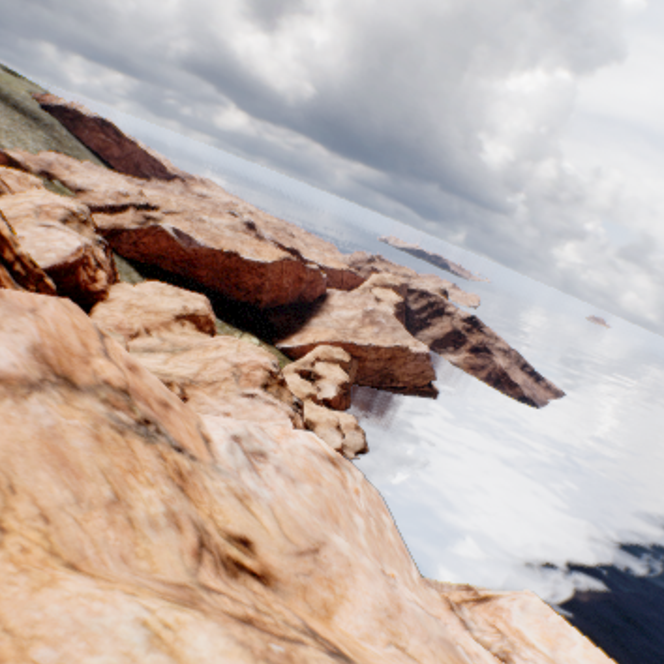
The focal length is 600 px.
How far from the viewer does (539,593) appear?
51.5 meters

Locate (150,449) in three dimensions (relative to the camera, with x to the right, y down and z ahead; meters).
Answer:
(-2.75, 1.82, 8.97)

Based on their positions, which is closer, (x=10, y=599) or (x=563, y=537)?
(x=10, y=599)

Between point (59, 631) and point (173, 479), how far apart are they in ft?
12.7

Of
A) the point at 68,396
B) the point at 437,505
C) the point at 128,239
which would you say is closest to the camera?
the point at 68,396

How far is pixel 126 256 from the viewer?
73996mm

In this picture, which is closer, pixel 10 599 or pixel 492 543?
pixel 10 599

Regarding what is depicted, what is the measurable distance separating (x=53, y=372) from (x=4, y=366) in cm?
83

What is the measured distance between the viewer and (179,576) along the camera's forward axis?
7175mm

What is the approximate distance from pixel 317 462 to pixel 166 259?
6706cm

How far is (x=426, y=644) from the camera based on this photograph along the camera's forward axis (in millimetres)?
10010

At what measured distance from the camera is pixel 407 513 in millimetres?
56171

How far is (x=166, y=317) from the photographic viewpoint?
192 feet

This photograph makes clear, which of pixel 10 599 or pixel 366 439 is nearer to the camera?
pixel 10 599

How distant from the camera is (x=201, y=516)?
8.69 meters

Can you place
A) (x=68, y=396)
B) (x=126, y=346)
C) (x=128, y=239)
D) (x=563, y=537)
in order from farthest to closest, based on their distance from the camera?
1. (x=128, y=239)
2. (x=563, y=537)
3. (x=126, y=346)
4. (x=68, y=396)

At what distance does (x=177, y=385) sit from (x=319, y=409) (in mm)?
20858

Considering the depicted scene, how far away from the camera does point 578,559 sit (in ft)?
198

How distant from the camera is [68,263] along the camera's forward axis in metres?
51.6

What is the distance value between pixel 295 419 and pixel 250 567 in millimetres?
40485

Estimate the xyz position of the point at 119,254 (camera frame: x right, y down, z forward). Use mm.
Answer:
(-25688, -8914, 73446)

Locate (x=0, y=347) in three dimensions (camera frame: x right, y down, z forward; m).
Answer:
(-4.34, 0.25, 7.87)

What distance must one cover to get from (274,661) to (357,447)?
58871 millimetres
